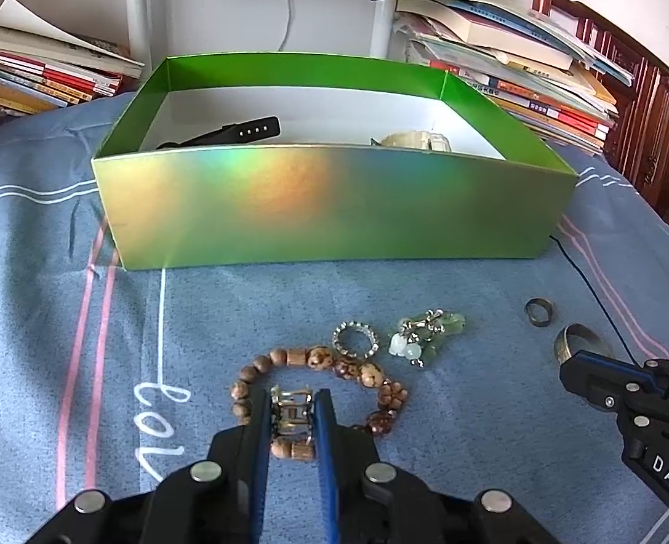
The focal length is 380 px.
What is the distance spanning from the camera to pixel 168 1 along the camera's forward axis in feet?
1.37

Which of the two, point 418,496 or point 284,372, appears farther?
point 284,372

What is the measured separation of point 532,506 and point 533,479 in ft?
0.04

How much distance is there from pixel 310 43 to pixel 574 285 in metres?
0.52

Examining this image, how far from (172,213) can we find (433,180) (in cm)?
13.0

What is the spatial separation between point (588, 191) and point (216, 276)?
385mm

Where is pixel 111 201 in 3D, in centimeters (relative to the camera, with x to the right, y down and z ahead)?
(-10.4, -3.6, 15.5)

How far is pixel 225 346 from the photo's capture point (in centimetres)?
16.7

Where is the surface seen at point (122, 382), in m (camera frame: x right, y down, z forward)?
(-0.094, 0.048, 0.144)

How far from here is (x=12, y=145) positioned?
29.1 centimetres

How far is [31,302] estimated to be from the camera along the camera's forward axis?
0.526ft

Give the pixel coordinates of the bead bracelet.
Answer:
(320, 362)

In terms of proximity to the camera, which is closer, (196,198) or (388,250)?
(196,198)

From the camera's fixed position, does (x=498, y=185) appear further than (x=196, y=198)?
Yes

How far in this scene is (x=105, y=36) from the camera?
41.4 cm

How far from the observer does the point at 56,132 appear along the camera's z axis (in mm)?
311

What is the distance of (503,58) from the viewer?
0.35 m

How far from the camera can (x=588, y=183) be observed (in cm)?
35.4
